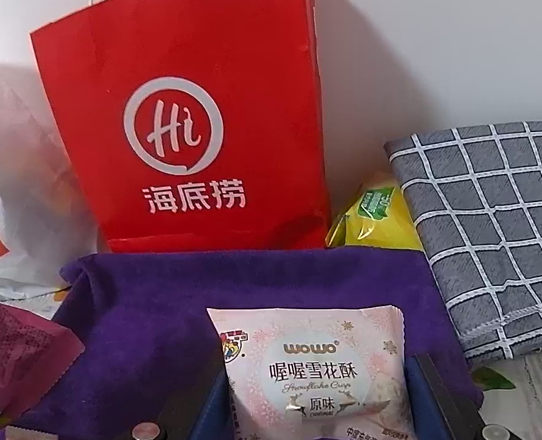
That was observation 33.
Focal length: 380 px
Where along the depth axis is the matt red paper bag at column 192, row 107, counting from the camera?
0.270m
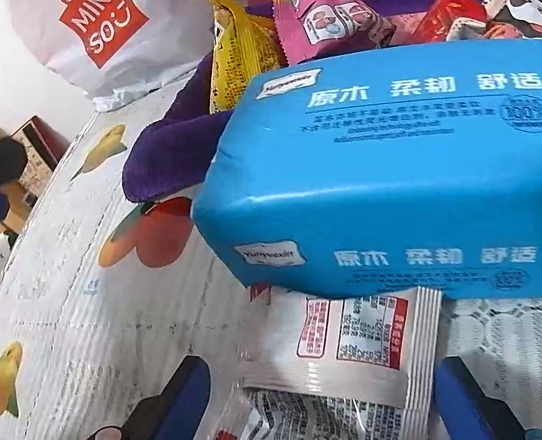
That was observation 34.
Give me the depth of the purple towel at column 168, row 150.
0.220m
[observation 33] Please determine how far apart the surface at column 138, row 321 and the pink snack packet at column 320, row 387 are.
0.275m
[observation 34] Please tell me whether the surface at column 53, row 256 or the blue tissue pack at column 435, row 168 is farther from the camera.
the surface at column 53, row 256
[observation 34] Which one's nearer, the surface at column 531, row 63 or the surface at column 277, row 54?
the surface at column 531, row 63
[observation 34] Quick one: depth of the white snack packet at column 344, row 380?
0.105m
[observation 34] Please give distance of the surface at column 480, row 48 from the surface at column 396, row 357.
0.115m
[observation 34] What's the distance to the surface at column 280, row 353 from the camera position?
0.120m
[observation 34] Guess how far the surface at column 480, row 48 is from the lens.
0.112m
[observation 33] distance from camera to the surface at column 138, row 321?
0.324m
